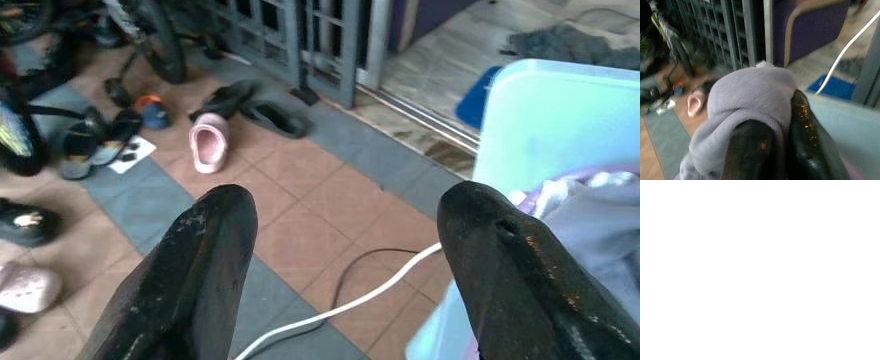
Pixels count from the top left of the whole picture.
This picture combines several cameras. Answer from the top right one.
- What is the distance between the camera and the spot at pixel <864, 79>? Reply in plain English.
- Somewhere near 55.5 cm.
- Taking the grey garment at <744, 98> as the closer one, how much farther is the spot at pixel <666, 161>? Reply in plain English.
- The spot at pixel <666, 161> is 83.3 cm farther back.
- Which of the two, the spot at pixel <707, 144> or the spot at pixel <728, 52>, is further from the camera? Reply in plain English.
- It's the spot at pixel <728, 52>.
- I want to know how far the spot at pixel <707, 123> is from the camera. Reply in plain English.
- I'd estimate 8.2 cm.
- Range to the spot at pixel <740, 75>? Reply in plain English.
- The depth is 8.2 cm.
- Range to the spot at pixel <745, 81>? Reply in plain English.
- Approximately 7.6 cm.
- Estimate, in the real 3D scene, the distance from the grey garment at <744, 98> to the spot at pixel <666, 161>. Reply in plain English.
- Somewhere around 102.5 cm.
